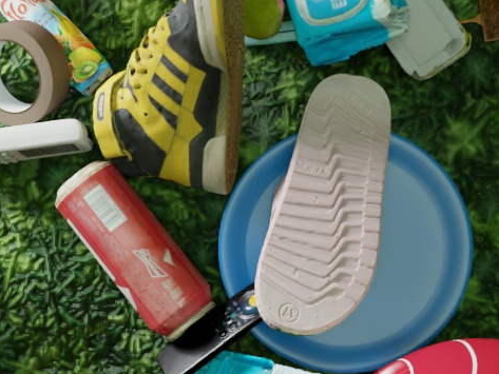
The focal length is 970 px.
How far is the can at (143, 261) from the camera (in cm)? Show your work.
Edge pixels: (75, 173), (193, 324)
Actual size across the view ≈ 17.4 cm
Size in pixels = √((193 - 75)² + (324 - 173)²) = 192 px
Depth = focal length × actual size / size in pixels = 970 × 17.4 / 192 = 87.9 cm
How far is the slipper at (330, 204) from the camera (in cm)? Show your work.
Edge pixels: (365, 77), (299, 335)
Actual size across the view ≈ 23.1 cm
Size in pixels = √((365 - 299)² + (335 - 77)²) = 266 px
Depth = focal length × actual size / size in pixels = 970 × 23.1 / 266 = 84.2 cm
